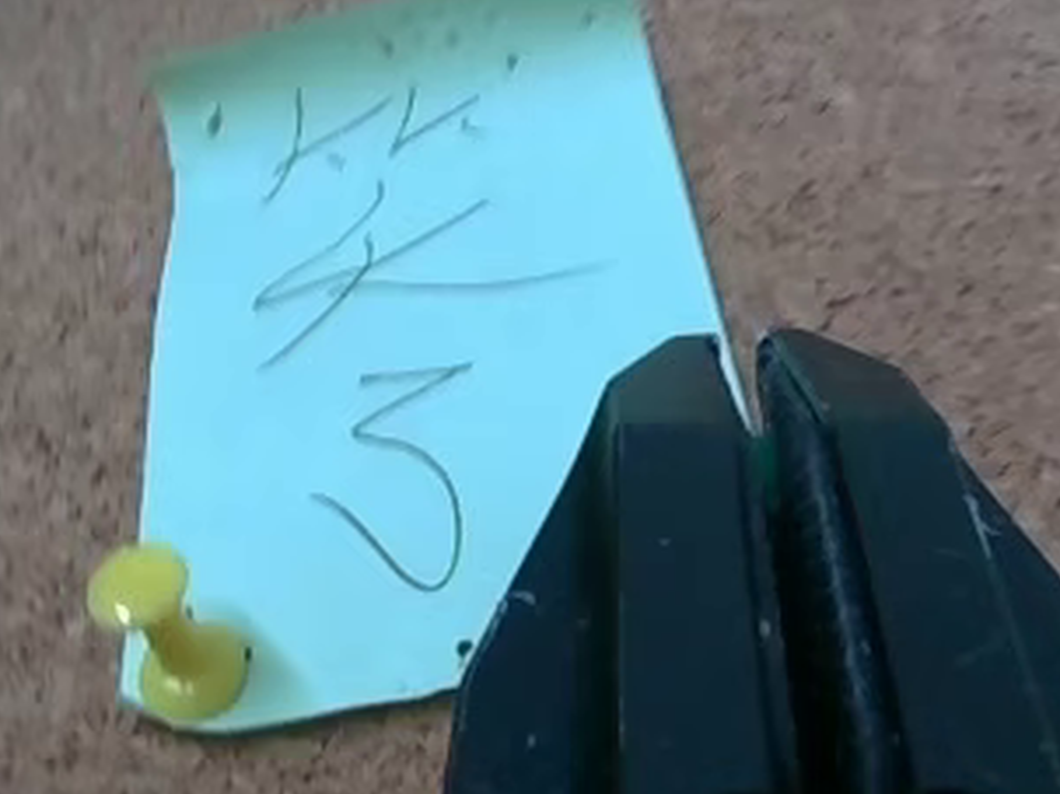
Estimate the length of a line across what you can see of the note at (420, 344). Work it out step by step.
Real size: about 5.2 cm
Endpoints: (147, 417), (705, 269)
Size in pixels = sqrt((705 - 147)^2 + (417 - 269)^2) = 577 px
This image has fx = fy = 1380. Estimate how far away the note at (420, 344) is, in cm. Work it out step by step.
Depth = focal length * real size / size in pixels = 1380 * 5.2 / 577 = 12.4 cm
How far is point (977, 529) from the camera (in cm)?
7.4
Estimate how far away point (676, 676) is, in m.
0.064
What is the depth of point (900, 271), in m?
0.126
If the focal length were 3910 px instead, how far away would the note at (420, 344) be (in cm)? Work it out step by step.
Depth = focal length * real size / size in pixels = 3910 * 5.2 / 577 = 35.2 cm
